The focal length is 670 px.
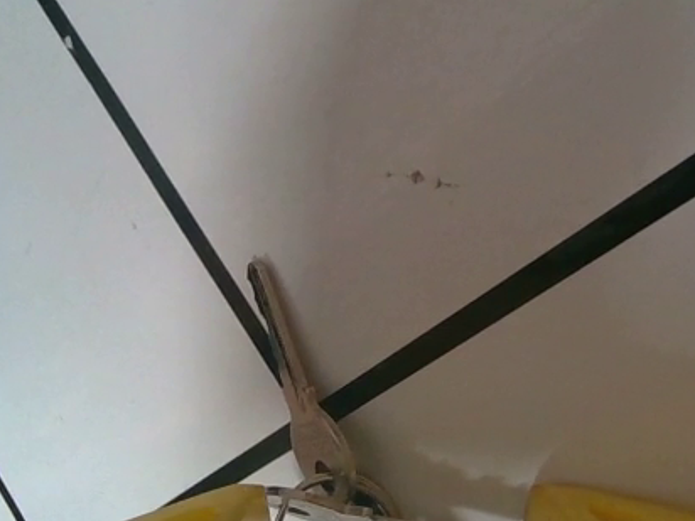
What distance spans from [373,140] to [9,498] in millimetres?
136

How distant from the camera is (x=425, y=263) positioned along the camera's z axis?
0.09 m

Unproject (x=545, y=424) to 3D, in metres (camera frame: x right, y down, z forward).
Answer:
(0.026, 0.021, 0.085)

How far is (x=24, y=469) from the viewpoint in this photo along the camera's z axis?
158 mm

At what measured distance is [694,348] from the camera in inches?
2.88

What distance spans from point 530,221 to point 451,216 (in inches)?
0.42

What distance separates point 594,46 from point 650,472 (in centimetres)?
5.1

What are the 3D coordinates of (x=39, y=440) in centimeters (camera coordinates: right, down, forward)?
(-6.9, 4.1, 15.2)

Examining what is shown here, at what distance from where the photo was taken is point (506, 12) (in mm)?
77

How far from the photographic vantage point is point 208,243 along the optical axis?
0.11 meters

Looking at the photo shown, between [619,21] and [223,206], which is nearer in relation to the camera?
[619,21]

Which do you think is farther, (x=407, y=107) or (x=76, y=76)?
(x=76, y=76)

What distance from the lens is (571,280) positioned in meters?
0.08

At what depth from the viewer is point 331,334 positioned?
0.331 ft

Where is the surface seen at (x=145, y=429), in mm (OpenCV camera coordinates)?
(-39, 33, 130)

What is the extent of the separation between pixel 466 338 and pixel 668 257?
2.8cm

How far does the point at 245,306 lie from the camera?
0.358ft

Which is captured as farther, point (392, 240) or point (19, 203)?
point (19, 203)

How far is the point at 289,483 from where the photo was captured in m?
0.11

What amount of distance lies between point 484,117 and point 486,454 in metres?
0.04

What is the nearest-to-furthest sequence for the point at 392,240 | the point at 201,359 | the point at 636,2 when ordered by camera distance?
1. the point at 636,2
2. the point at 392,240
3. the point at 201,359

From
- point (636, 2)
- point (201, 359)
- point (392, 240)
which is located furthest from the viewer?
point (201, 359)

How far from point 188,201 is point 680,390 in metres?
0.08
